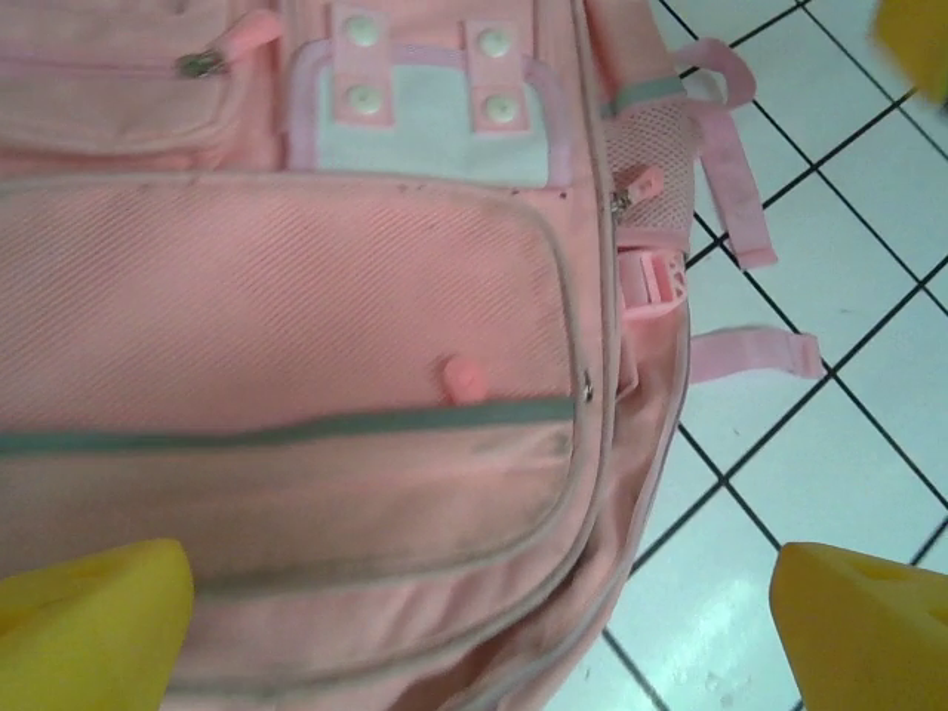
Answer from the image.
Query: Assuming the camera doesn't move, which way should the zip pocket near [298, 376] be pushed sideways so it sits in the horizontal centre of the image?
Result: right
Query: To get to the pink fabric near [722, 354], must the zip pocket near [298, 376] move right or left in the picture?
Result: right
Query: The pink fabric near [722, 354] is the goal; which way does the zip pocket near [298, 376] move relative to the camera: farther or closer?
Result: farther
